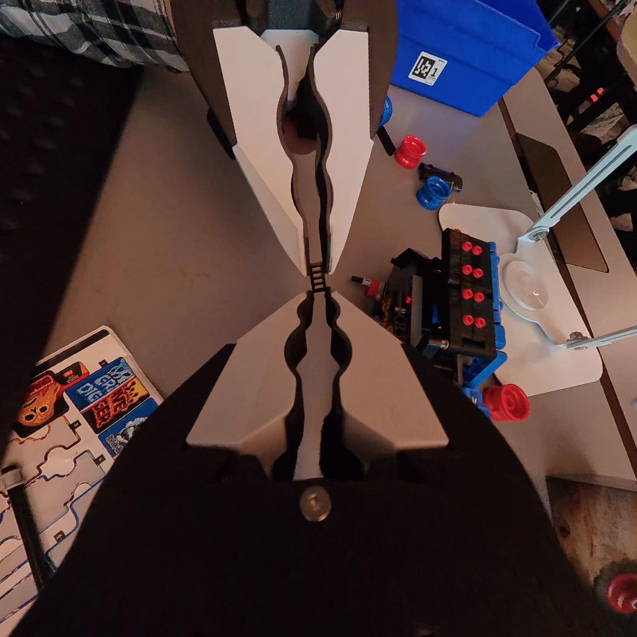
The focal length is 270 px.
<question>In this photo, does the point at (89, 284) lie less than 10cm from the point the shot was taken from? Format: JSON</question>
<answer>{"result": false}</answer>
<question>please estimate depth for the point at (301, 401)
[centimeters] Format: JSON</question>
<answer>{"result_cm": 7.6}</answer>
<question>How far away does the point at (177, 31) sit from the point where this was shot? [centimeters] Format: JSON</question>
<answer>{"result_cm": 10.2}</answer>
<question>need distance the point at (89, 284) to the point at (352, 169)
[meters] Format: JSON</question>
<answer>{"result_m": 0.181}</answer>
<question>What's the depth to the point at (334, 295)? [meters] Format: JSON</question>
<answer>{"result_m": 0.123}</answer>
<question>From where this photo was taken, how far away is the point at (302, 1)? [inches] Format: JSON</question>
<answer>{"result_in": 4.3}</answer>
